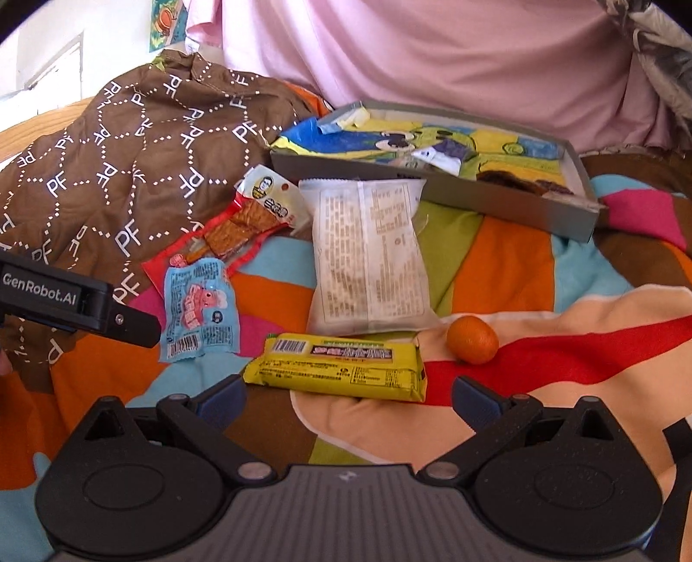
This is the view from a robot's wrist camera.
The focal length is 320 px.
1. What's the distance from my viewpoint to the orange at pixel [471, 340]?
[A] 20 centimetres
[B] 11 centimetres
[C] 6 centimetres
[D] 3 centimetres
[A]
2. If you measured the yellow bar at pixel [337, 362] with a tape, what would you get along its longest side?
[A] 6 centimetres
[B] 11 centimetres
[B]
